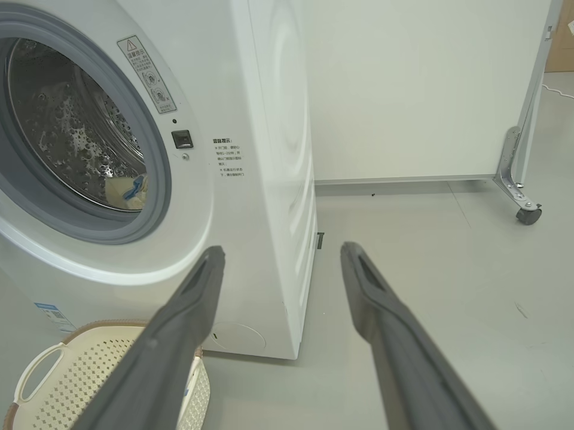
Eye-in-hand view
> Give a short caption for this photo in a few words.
Gripper facing an open washing machine
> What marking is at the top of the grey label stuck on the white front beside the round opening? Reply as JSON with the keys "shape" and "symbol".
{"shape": "triangle", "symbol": "exclamation mark"}
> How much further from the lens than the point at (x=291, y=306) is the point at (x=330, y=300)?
20.4 cm
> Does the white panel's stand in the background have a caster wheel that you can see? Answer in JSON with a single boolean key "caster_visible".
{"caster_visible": true}
